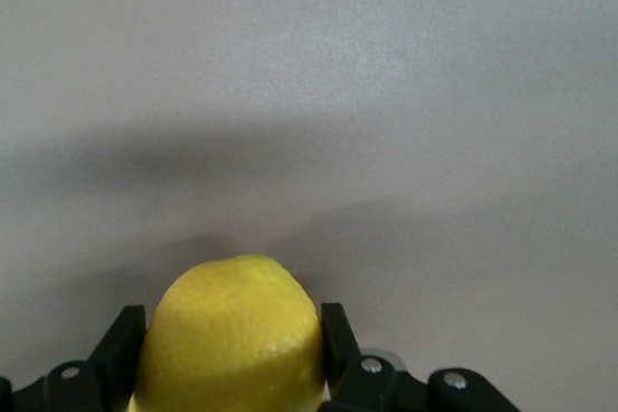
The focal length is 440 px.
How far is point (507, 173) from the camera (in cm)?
19.9
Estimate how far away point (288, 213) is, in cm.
20.1
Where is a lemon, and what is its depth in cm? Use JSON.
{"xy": [232, 351], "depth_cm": 12.0}
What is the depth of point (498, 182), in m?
0.20
